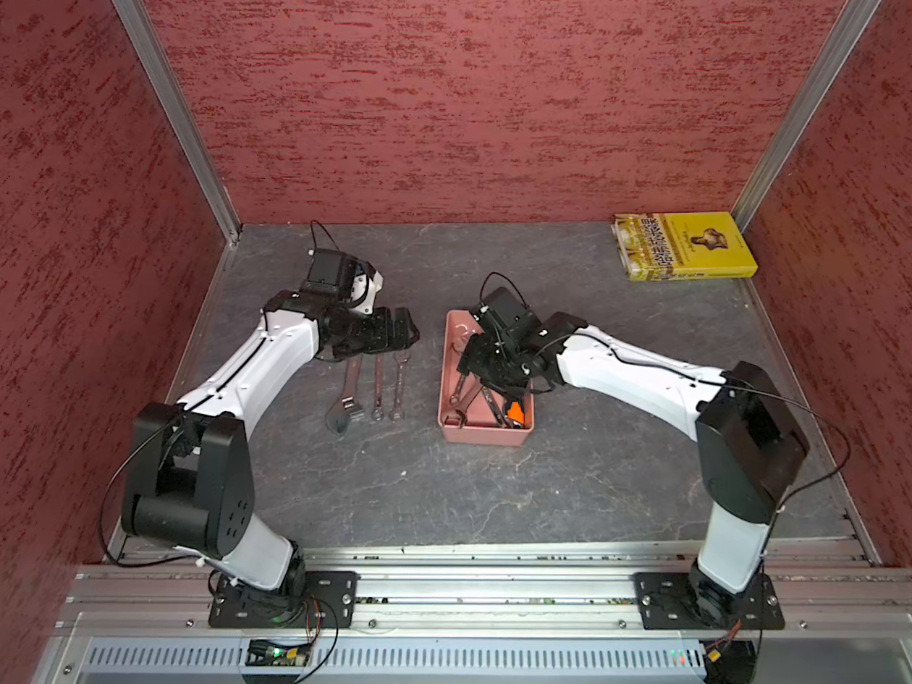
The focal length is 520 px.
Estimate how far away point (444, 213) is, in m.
1.245
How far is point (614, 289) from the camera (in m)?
1.130
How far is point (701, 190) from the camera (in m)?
1.193
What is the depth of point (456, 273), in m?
1.148
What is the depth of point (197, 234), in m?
1.126
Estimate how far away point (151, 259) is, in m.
0.951
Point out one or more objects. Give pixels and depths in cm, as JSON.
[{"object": "small open end wrench", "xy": [398, 414], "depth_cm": 94.0}]
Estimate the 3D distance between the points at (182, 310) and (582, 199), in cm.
89.3
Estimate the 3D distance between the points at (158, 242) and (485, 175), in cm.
66.2
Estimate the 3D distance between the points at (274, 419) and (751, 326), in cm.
96.2
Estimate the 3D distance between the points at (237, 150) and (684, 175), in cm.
96.9
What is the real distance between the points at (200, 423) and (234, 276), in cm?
74.0
